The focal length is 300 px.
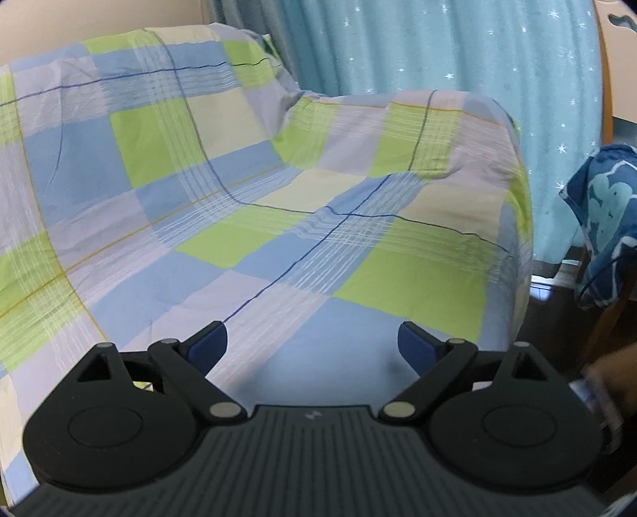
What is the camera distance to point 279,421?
0.192 feet

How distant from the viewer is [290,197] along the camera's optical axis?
53.3cm

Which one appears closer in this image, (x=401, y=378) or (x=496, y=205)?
(x=401, y=378)

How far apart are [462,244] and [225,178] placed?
1.465 ft

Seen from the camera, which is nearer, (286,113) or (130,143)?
(130,143)

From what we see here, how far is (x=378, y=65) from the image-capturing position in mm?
666

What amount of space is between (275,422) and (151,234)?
0.466 m

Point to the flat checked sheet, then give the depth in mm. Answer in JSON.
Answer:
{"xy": [279, 223], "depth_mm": 446}

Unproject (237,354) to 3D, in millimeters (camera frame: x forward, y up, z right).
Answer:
(234, -78, -65)

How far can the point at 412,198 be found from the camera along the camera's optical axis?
0.433 meters

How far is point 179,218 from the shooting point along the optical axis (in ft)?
1.570

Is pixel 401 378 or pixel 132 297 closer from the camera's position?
pixel 401 378

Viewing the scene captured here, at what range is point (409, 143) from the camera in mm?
526

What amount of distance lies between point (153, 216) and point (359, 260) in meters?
0.348

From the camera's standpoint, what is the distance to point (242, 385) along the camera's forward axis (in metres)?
0.206

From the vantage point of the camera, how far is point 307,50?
72.8 cm

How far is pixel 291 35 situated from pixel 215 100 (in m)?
0.405

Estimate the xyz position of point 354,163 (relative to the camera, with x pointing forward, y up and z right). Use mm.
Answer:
(588, 199, 78)
